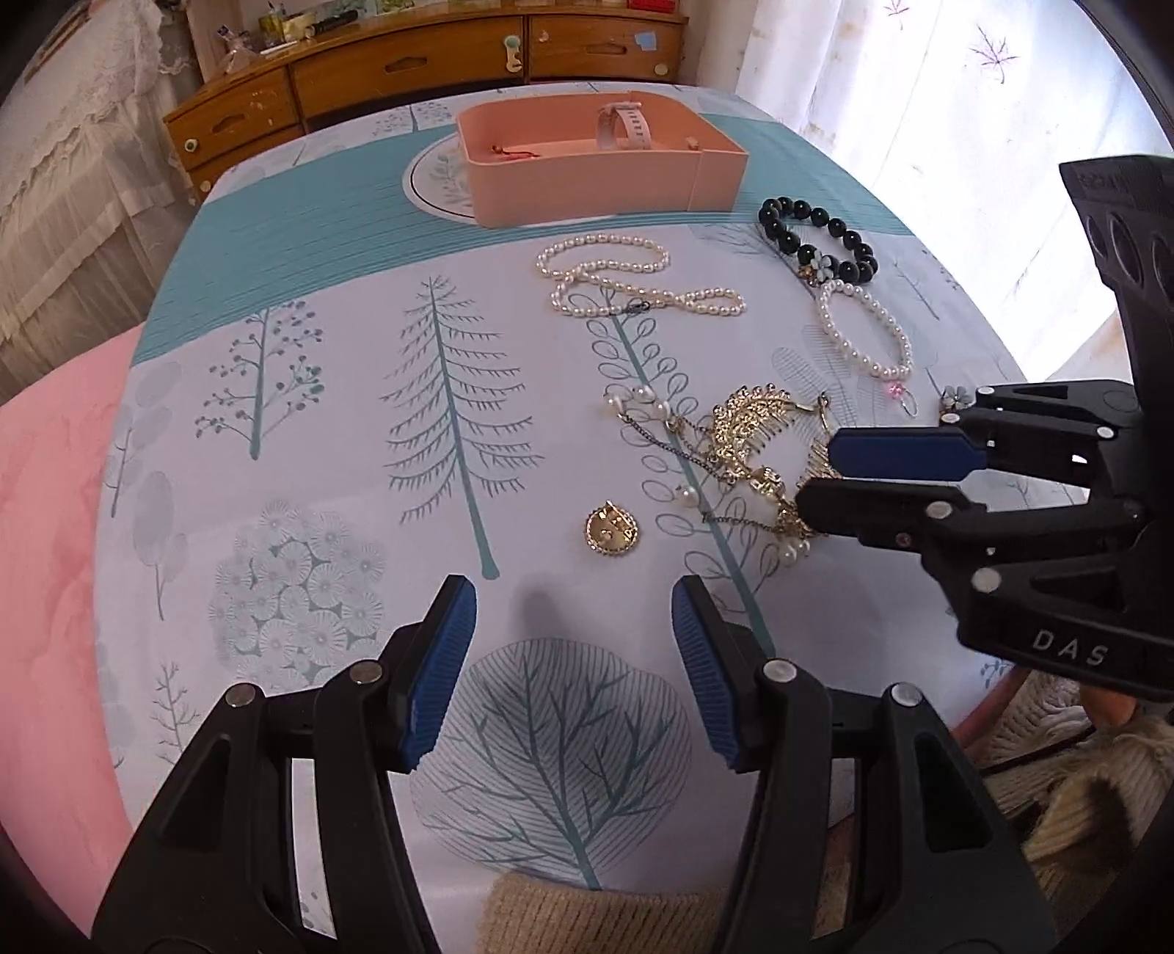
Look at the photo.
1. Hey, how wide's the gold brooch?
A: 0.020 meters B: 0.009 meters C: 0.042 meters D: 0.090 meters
A
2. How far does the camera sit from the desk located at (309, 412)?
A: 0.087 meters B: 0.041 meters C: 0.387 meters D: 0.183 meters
D
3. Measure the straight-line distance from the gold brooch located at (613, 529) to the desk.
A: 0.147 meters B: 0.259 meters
A
